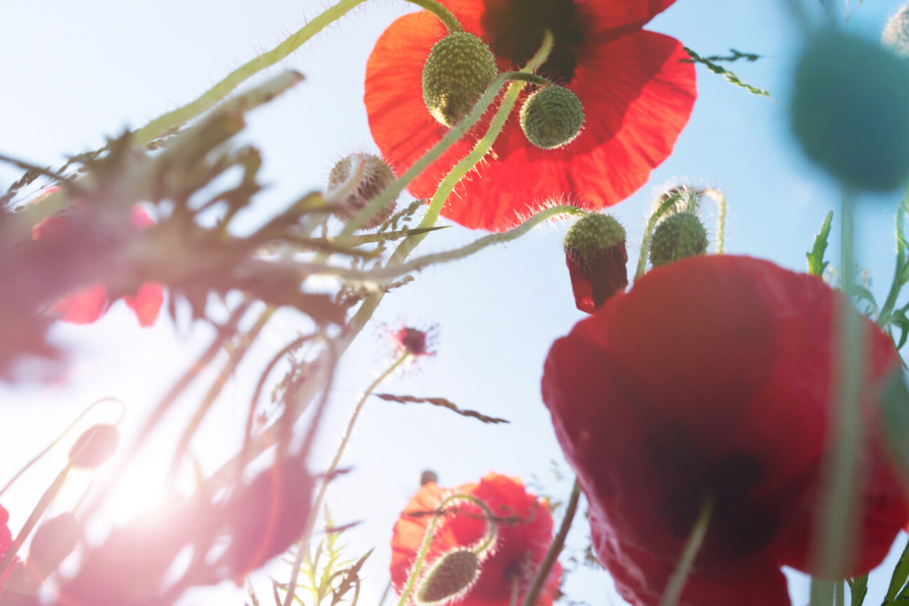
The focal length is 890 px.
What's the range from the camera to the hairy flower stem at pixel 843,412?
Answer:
Roughly 4.4 in.
